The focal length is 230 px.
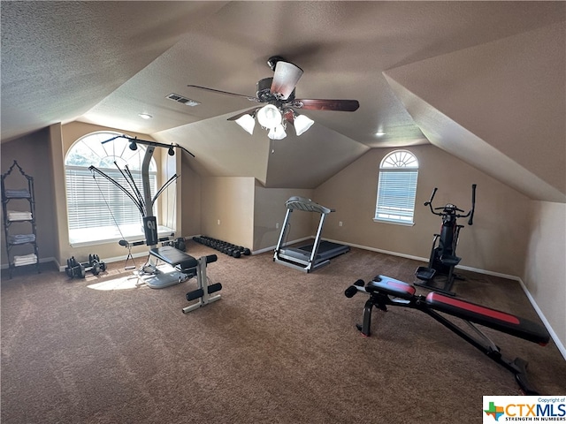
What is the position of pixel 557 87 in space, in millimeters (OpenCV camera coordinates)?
(1794, -812, 1499)

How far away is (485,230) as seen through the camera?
428cm

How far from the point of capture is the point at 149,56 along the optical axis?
5.57ft

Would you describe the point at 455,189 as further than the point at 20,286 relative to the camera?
Yes

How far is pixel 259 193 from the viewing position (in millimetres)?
4969

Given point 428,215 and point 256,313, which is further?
point 428,215

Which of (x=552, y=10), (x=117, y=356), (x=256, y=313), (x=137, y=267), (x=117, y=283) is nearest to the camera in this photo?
(x=552, y=10)

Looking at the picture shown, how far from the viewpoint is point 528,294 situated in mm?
3412

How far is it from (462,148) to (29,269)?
6702 millimetres

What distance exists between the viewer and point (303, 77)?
2213 millimetres

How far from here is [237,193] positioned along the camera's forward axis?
5.19 meters

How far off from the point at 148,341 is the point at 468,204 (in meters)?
5.53

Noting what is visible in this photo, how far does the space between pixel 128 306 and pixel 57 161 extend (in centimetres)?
260

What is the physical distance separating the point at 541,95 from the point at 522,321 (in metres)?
1.80

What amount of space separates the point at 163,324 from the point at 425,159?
5412 mm

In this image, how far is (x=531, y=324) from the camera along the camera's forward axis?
75.6 inches

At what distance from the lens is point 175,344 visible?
86.0 inches

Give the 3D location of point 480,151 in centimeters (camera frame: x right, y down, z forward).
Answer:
(220, -67, 255)

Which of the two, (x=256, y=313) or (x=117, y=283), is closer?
(x=256, y=313)

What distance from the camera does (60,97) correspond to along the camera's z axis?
205 centimetres

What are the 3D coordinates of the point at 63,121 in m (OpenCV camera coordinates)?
(-3.32, -1.37, 3.46)

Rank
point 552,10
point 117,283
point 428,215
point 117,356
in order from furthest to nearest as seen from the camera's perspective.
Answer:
point 428,215
point 117,283
point 117,356
point 552,10

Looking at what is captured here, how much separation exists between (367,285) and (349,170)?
12.7ft
